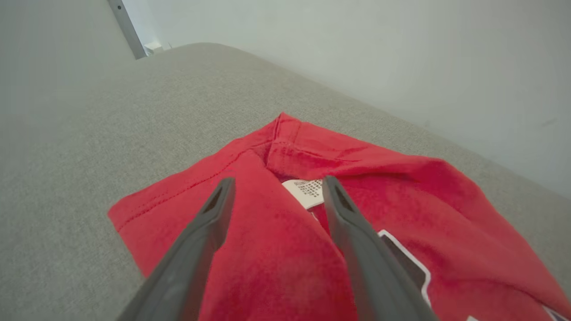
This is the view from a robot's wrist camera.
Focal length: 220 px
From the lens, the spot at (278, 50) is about 0.491 metres away.
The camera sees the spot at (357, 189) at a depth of 0.161 metres.
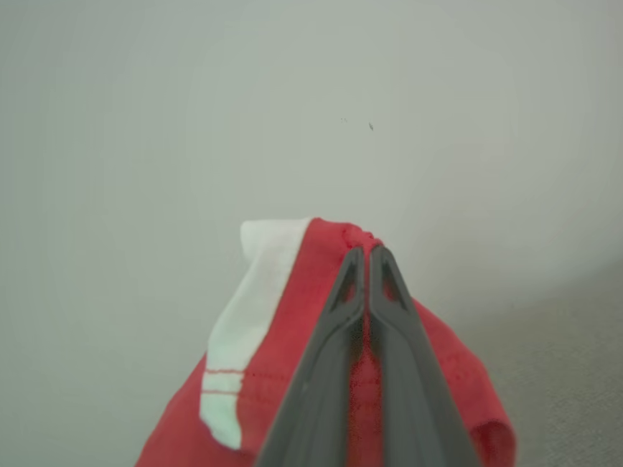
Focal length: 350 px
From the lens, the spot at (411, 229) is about 0.476 metres away.
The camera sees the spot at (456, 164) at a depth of 0.459 metres.
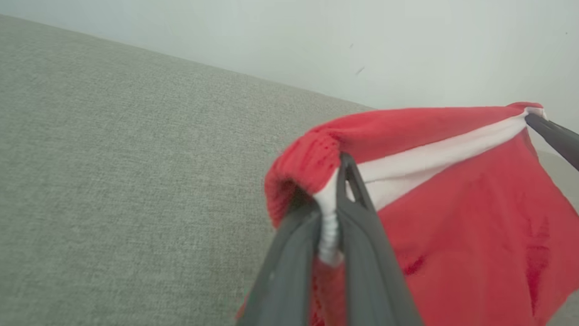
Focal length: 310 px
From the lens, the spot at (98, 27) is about 0.442 metres away.
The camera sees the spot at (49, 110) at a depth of 0.211 metres.
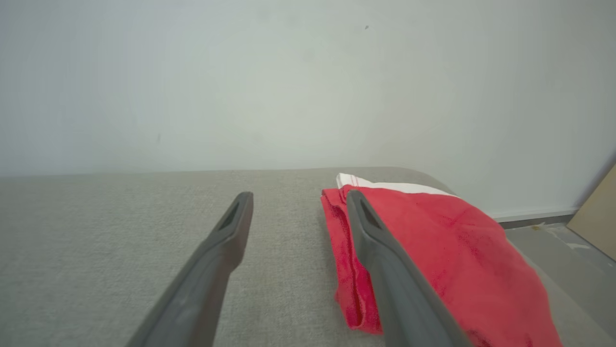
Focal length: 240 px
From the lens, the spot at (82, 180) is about 0.300 metres away.
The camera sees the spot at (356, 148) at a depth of 0.532 metres.
